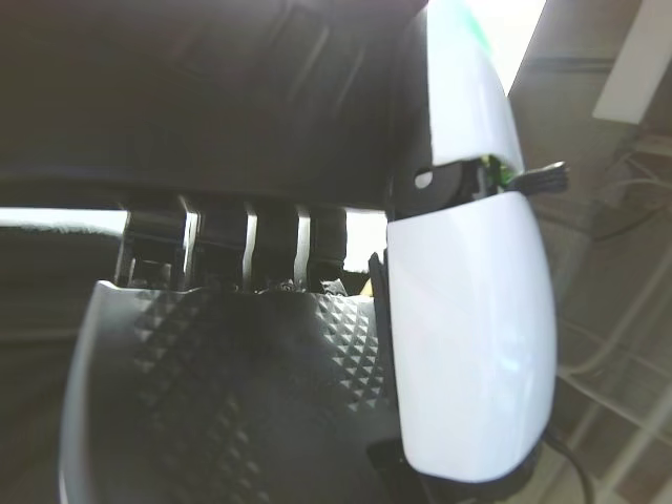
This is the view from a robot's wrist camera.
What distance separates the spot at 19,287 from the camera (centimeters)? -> 50.8
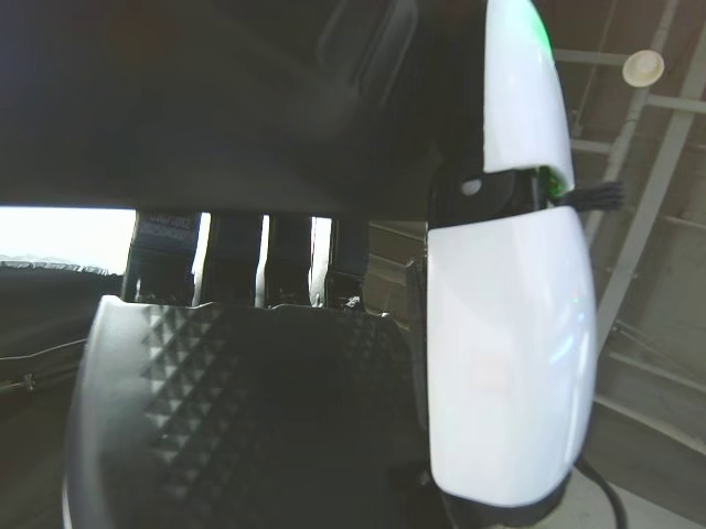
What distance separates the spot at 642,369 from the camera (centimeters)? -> 216.2
